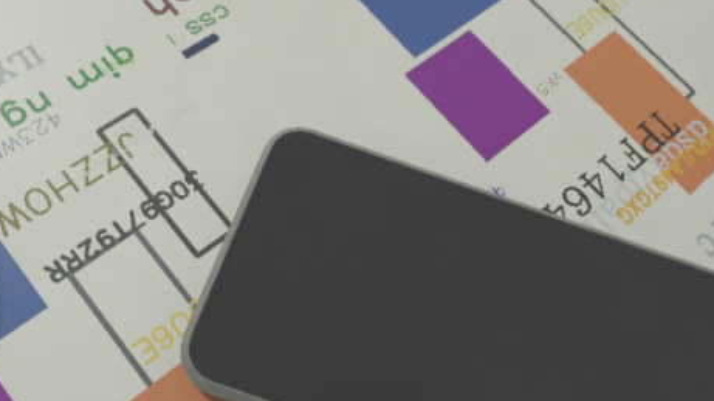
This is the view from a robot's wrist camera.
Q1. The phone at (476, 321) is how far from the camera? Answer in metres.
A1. 0.176 m

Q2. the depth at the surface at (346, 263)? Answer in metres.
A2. 0.177 m

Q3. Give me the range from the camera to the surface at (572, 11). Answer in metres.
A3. 0.227 m

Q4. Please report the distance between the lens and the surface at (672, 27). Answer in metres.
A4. 0.230 m

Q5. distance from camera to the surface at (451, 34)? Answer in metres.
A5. 0.217 m

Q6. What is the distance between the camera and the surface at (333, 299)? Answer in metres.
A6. 0.173 m

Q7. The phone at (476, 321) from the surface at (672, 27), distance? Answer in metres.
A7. 0.123 m

